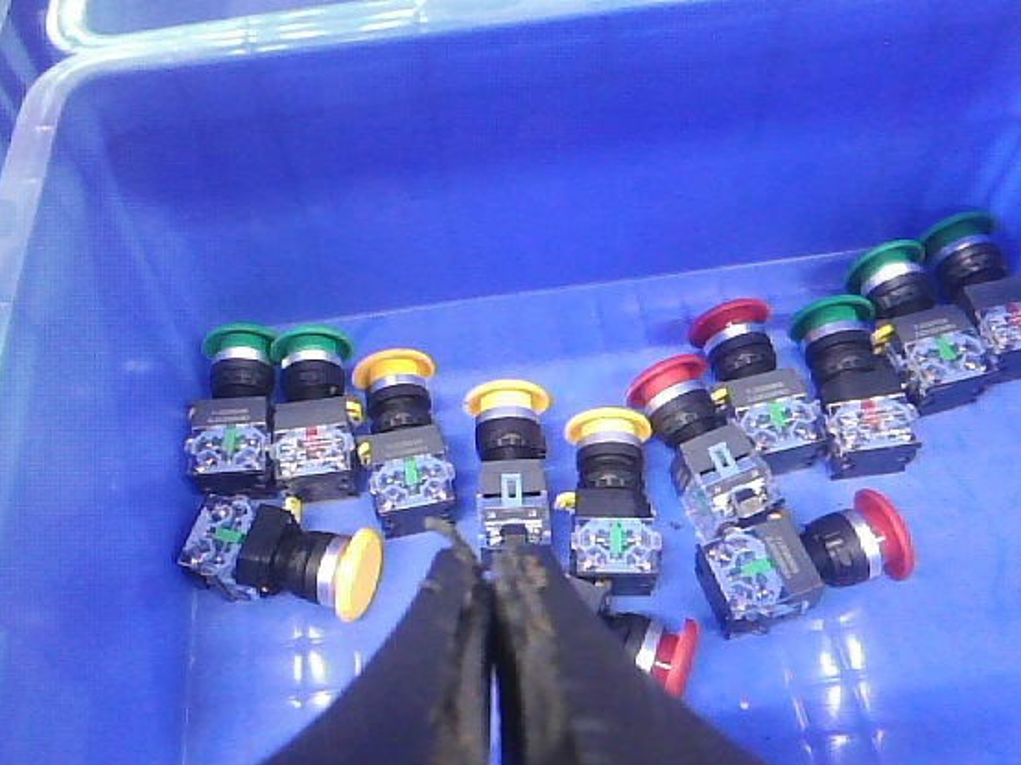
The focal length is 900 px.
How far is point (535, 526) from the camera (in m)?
0.365
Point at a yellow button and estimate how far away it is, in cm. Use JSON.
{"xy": [362, 561], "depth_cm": 36.3}
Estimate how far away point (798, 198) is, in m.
0.428
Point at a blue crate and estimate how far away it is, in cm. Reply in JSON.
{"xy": [520, 201], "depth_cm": 40.8}
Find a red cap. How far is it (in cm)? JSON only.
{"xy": [734, 312], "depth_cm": 41.0}
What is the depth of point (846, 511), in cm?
36.5
